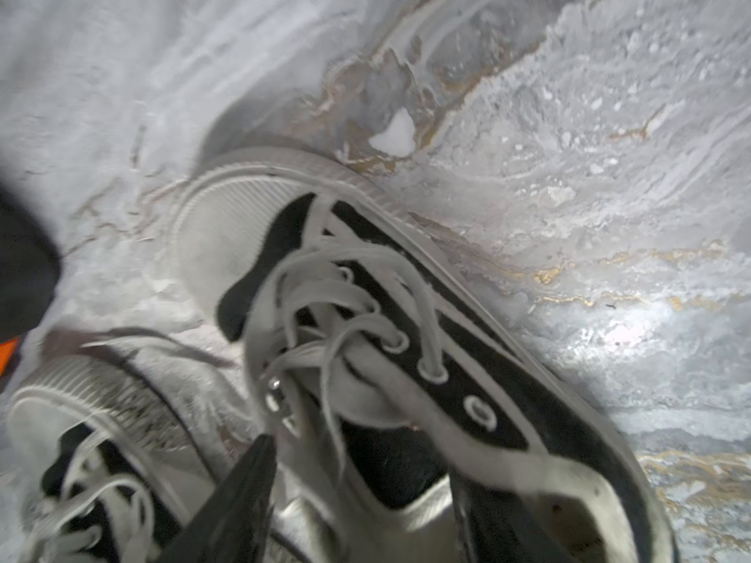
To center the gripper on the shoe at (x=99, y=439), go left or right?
left

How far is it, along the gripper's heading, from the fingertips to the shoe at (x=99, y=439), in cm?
5.7 centimetres

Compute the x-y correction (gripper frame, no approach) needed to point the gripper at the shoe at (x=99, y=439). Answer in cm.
left: 14.9 centimetres, then down: 7.1 centimetres

